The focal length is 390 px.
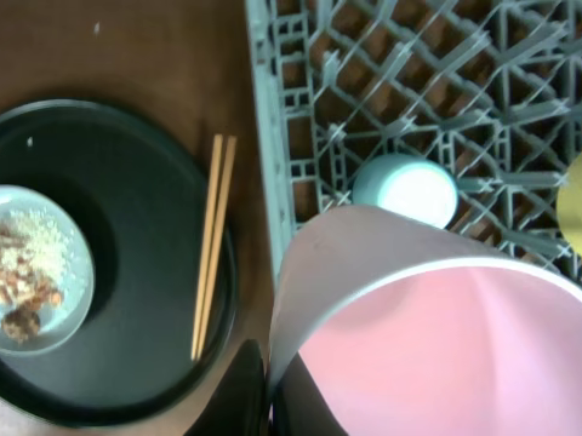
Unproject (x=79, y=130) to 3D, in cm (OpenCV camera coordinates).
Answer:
(-22.7, -9.4, 40.5)

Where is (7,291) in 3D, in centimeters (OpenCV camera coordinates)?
(-31.8, 8.2, 41.9)

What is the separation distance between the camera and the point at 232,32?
0.392 m

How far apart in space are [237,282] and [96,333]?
0.573ft

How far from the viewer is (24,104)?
15.49 inches

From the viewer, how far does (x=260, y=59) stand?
30.3cm

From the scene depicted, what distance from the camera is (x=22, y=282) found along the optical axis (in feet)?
1.362

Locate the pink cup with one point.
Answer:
[452, 351]

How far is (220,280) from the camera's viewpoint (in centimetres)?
41.2

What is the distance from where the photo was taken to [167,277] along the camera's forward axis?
418 millimetres

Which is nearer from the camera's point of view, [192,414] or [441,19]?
[441,19]

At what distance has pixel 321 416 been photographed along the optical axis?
0.198 ft

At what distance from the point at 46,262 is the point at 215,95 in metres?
0.259

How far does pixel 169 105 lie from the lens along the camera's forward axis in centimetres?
40.2

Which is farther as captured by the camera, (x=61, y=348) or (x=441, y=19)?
(x=61, y=348)

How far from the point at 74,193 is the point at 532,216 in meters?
0.461

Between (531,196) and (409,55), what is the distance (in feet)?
0.562
